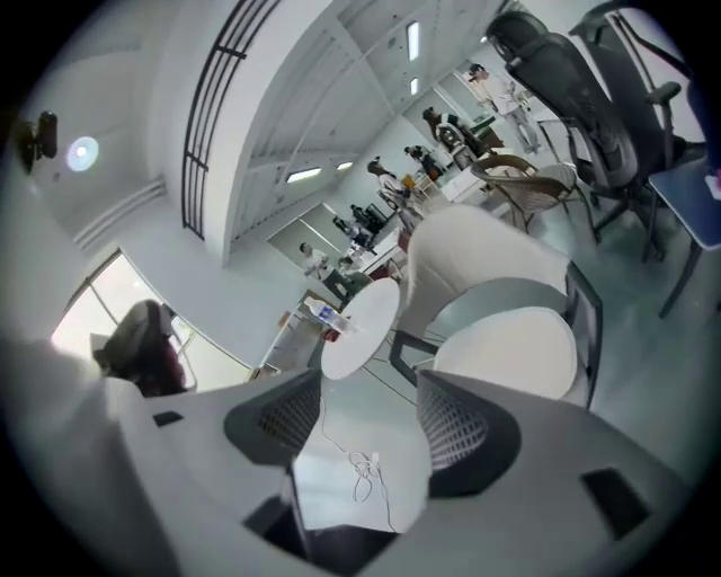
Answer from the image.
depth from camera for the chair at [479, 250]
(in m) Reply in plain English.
The camera sees the chair at [479, 250] at a depth of 0.415 m.

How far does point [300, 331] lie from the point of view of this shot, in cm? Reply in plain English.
From where the picture was taken, point [300, 331] is about 288.4 cm away.

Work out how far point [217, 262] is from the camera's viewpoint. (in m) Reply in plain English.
In camera coordinates, point [217, 262] has a depth of 2.465 m.

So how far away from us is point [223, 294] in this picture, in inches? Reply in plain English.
Point [223, 294] has a depth from the camera of 95.0 in.

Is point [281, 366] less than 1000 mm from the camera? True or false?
False.

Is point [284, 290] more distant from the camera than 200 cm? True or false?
True.

